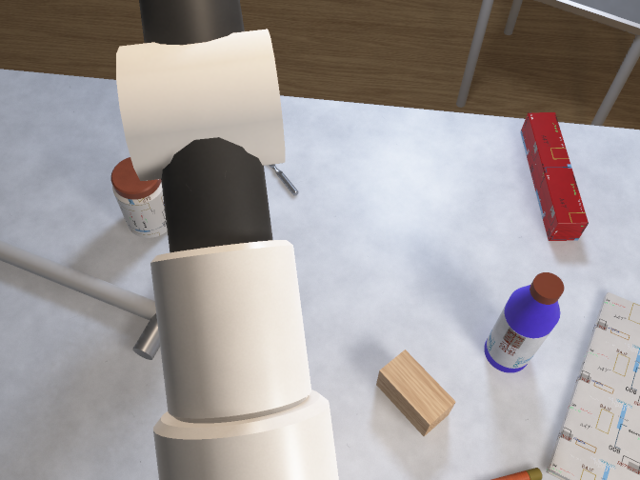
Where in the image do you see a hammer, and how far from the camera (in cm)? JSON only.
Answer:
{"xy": [79, 285], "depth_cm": 81.7}

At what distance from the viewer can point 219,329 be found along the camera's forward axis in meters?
0.282

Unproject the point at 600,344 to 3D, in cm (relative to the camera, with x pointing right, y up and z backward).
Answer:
(33.4, -12.4, -79.2)

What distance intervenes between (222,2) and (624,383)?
0.665 meters

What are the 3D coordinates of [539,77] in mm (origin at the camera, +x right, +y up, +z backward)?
(692, 513, -2092)

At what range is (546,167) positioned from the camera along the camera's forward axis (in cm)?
90.0

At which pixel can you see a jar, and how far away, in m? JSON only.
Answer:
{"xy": [139, 201], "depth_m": 0.811}

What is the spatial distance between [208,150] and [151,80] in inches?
1.53

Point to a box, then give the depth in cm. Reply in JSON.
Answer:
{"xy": [553, 177], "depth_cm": 89.1}

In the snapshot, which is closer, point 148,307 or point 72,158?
point 148,307

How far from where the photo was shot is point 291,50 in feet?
7.066

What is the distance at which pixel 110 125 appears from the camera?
99.3 centimetres

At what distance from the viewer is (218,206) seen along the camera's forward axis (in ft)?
0.966

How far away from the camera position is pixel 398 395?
73.3 cm

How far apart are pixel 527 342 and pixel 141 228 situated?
497mm

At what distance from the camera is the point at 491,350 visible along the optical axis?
0.773 m

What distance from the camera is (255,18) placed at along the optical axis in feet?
7.349

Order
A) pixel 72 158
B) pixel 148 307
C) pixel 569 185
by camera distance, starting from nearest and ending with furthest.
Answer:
pixel 148 307
pixel 569 185
pixel 72 158

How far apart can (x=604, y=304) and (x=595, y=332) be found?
1.72 inches

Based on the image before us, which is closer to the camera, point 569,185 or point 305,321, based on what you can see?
point 305,321
